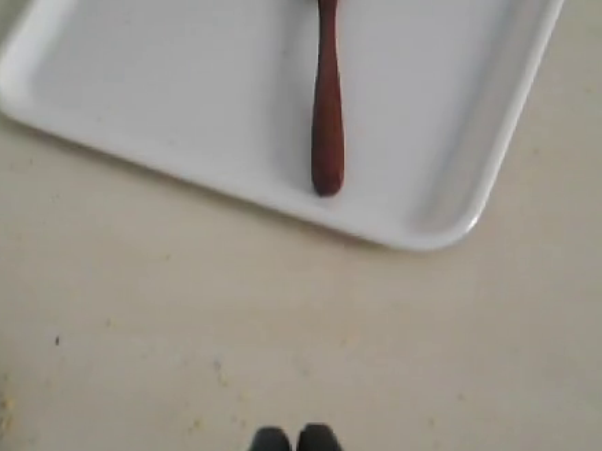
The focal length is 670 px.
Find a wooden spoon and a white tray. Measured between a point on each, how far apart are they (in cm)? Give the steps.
Wooden spoon: pixel (329, 145), depth ≈ 32.0 cm
White tray: pixel (188, 87), depth ≈ 34.8 cm
Offset in the image plane ≈ 8.0 cm
Depth offset = 34.8 - 32.0 = 2.8 cm
Straight-line distance = sqrt(offset in the image plane^2 + depth offset^2) = sqrt(8.0^2 + 2.8^2) = 8.5 cm
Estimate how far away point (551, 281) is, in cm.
29.8
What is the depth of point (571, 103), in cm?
32.4
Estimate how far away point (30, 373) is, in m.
0.311
